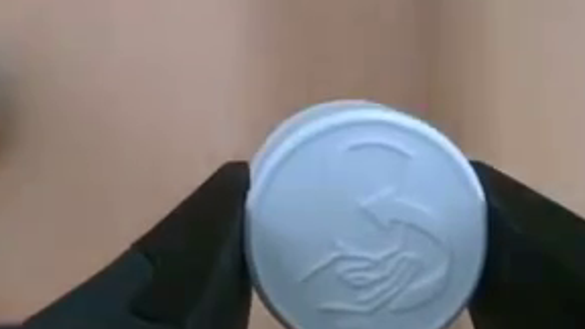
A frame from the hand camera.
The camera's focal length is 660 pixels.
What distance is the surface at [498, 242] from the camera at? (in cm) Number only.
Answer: 8.7
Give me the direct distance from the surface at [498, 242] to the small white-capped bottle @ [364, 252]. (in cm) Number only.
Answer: 1.8
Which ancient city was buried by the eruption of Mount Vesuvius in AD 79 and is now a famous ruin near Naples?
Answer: The city was Pompeii.
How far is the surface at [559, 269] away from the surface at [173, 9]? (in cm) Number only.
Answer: 27.4
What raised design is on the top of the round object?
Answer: A hand and a curved arrow
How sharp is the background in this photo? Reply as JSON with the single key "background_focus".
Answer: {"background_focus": "blurry"}
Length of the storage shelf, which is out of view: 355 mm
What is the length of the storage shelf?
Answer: The storage shelf is 355 mm long.
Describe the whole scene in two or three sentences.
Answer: A round, pale object that looks like a cap or lid is seen from above, between two dark gripper fingers. Behind it is a blurry tan surface. A dark smudge is partly in view at the left edge.
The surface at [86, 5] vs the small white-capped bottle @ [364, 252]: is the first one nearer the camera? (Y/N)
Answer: N.
